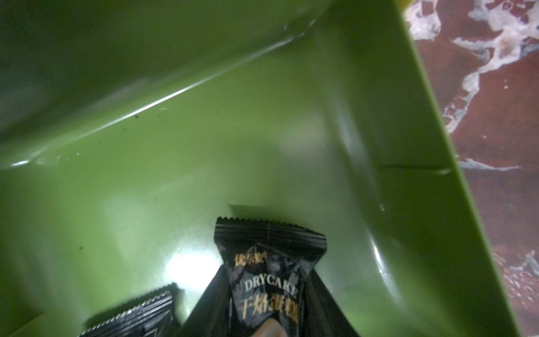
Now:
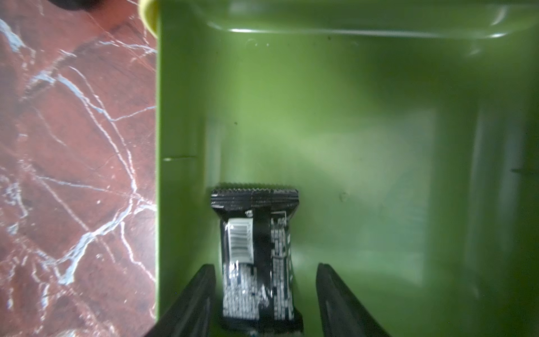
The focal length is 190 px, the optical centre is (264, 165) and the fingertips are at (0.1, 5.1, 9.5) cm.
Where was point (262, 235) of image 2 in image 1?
out of view
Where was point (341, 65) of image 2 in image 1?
[162, 136]
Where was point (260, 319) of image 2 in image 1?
out of view
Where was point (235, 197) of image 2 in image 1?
[101, 335]
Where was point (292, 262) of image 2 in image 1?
out of view
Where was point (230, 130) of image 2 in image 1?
[77, 258]
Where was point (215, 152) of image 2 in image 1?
[71, 291]
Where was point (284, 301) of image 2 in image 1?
out of view
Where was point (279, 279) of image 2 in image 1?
out of view
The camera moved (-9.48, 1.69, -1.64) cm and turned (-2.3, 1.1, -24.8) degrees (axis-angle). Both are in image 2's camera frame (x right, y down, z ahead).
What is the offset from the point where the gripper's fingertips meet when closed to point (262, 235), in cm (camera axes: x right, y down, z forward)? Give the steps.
In image 1: out of view, so can't triangulate
Depth by eye ~ 11.1 cm
Right of the camera ~ -0.1 cm
Down from the camera ~ 3.8 cm
From the fingertips = (right, down, depth) - fingertips = (-0.1, 3.8, 11.1) - (0.1, 5.1, 9.5) = (-0.2, -1.3, 1.6) cm
Between the fingers? no
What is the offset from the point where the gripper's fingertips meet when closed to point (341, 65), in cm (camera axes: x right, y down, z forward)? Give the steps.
In image 1: (162, 136)
Lens distortion: small
Corrected for the turn = (162, 136) rotated by (2.3, -1.1, 24.8) degrees = (180, 86)
Parallax in x = 180 - 341 = -161 px
Pixels from centre = 180 - 264 = -84 px
Depth = (focal length * move right - pixels from centre * move ahead) / parallax = (190 * (-9.48) - (-84) * (-1.64)) / (-161) = (-1801.2 - 137.76) / (-161) = -1938.96 / (-161) = 12.0 cm
Right of the camera ~ 4.9 cm
Down from the camera ~ -6.0 cm
From the fingertips = (right, down, depth) - fingertips = (4.9, -6.0, 12.0) - (0.1, 5.1, 9.5) = (4.8, -11.1, 2.5) cm
Between the fingers? no
